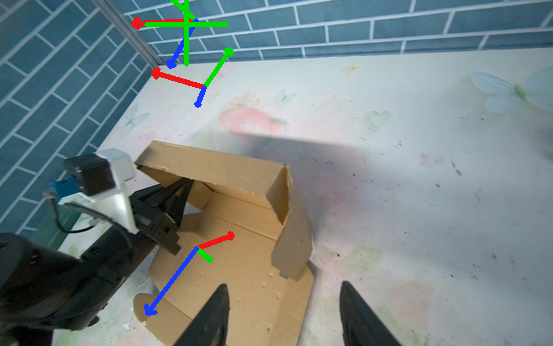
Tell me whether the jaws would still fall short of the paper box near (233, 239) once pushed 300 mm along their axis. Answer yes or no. No.
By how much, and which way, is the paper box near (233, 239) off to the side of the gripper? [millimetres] 75 mm left.
